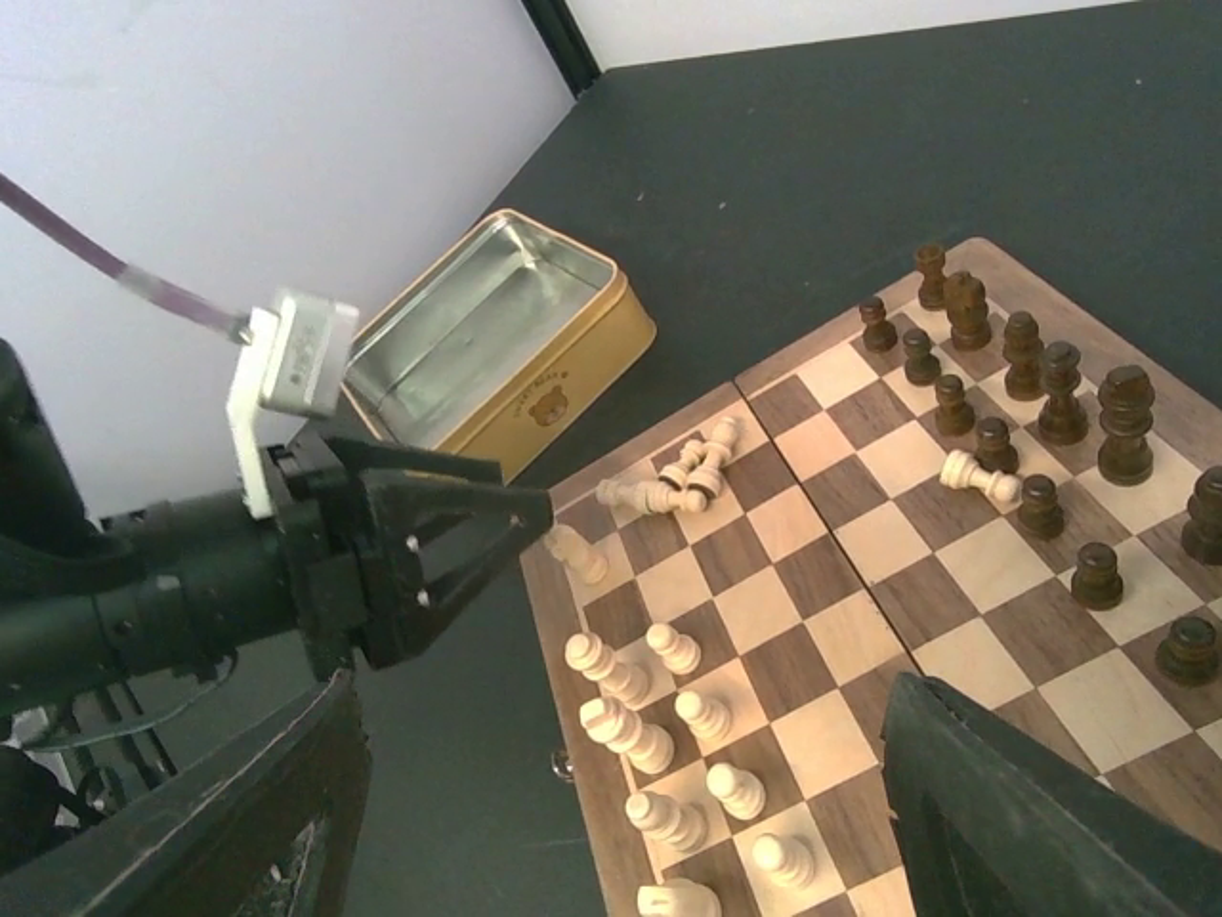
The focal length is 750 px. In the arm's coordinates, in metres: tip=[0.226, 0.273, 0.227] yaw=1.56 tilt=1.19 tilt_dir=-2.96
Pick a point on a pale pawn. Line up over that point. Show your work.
Pale pawn: pixel (676, 648)
Going straight down, the gripper lands: below the picture
Offset right in the picture ≈ -0.063 m
Offset up in the picture ≈ 0.101 m
Picture right, in the arm's axes = (cos(yaw), sin(yaw)) = (cos(1.56), sin(1.56)) = (0.011, 1.000)
Picture up, in the arm's axes = (-sin(yaw), cos(yaw)) = (-1.000, 0.011)
Move = offset right × picture right + offset up × picture up = -0.063 × (0.011, 1.000) + 0.101 × (-1.000, 0.011) = (-0.102, -0.062) m
New position = tip + move = (0.226, 0.273) + (-0.102, -0.062) = (0.124, 0.211) m
Length of the move = √((-0.102)² + (-0.062)²) = 0.119 m
Lined up before moving (within 0.02 m)? 0.119 ≥ 0.02, so no
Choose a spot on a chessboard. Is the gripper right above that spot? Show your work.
Chessboard: pixel (833, 574)
Going straight down, the gripper lands: below the picture
Offset right in the picture ≈ 0.002 m
Offset up in the picture ≈ 0.126 m
Picture right, in the arm's axes = (cos(yaw), sin(yaw)) = (cos(1.56), sin(1.56)) = (0.011, 1.000)
Picture up, in the arm's axes = (-sin(yaw), cos(yaw)) = (-1.000, 0.011)
Move = offset right × picture right + offset up × picture up = 0.002 × (0.011, 1.000) + 0.126 × (-1.000, 0.011) = (-0.126, 0.003) m
New position = tip + move = (0.226, 0.273) + (-0.126, 0.003) = (0.100, 0.276) m
Length of the move = √((-0.126)² + 0.003²) = 0.126 m
Lined up (within 0.02 m)? 0.126 ≥ 0.02, so no
